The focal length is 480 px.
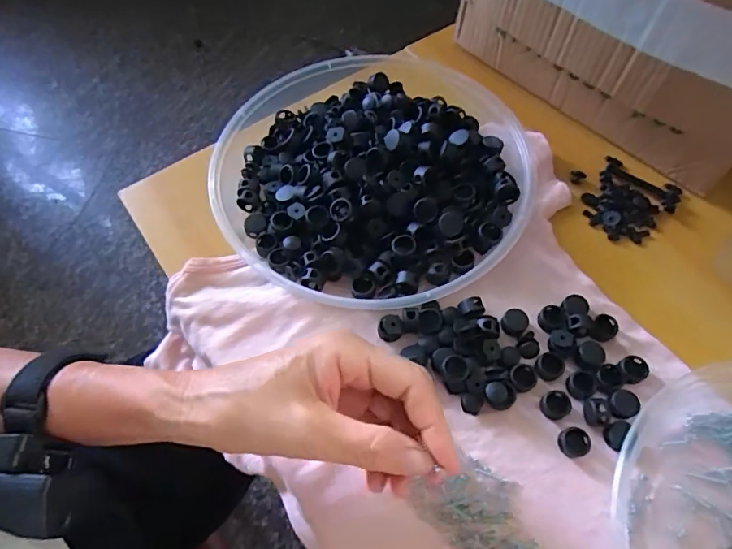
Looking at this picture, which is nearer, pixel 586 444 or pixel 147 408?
pixel 147 408

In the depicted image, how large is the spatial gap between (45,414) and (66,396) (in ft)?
0.052

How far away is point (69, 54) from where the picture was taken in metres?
1.250

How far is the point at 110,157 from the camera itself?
1.053 m

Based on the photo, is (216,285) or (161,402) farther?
(216,285)

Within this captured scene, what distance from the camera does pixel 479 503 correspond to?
0.278 meters

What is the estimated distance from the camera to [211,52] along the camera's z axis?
1194 mm

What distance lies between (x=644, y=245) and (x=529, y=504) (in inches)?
8.36

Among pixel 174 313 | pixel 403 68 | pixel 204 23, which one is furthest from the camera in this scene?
pixel 204 23

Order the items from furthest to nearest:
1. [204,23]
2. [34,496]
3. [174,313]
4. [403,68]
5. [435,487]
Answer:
[204,23] > [403,68] > [174,313] > [435,487] > [34,496]

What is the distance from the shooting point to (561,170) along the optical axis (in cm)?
39.8

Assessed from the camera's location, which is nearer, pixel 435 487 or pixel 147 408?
pixel 147 408

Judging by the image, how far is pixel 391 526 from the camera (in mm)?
279

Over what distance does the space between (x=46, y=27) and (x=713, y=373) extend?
163.5 cm

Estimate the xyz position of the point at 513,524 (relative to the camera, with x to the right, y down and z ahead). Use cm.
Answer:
(8.5, 14.4, 27.8)

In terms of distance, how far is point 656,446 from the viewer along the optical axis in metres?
0.293

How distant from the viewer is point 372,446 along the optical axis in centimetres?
21.8

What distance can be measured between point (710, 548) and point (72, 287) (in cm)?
100.1

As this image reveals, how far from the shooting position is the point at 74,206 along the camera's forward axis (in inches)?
40.06

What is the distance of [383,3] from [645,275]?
49.60 inches

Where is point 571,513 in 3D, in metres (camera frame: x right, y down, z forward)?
(0.120, 0.139, 0.280)

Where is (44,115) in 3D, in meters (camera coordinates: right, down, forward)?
(-0.760, -0.375, 1.142)

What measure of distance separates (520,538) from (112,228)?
0.963 m
